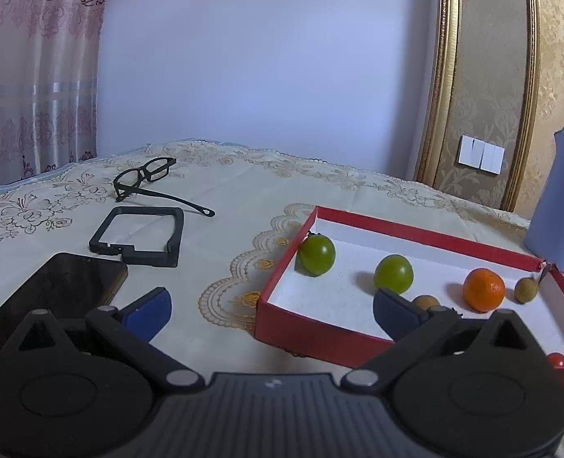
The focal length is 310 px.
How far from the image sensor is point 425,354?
7.2 centimetres

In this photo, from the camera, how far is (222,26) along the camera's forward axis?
84.9 centimetres

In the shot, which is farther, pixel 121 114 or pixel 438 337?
pixel 121 114

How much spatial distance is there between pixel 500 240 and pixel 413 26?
2.491 feet

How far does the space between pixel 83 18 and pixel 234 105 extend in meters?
0.755

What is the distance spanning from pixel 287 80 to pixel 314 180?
0.515 m

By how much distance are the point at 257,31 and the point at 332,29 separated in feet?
0.798

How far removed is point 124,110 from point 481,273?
1.207 meters

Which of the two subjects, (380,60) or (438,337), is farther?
(380,60)

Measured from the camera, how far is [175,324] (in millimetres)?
196

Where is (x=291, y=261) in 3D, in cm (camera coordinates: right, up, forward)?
(0.8, -2.8, 26.1)

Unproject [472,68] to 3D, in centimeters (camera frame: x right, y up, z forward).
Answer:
(59.5, 48.5, 71.3)

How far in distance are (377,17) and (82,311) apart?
104.6 cm

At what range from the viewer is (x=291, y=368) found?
0.576 feet

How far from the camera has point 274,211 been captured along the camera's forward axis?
402mm

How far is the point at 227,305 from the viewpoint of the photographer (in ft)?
0.727

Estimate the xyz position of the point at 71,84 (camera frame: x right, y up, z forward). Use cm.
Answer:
(-81.5, 55.4, 88.2)

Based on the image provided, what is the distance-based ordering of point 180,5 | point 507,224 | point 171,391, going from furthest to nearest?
point 180,5
point 507,224
point 171,391

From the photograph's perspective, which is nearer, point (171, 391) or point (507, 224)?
point (171, 391)

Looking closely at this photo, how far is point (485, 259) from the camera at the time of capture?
0.989ft

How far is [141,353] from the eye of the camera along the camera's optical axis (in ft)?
0.228

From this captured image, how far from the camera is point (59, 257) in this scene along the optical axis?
219 mm

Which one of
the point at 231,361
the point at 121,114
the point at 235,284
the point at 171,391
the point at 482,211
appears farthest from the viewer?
the point at 121,114
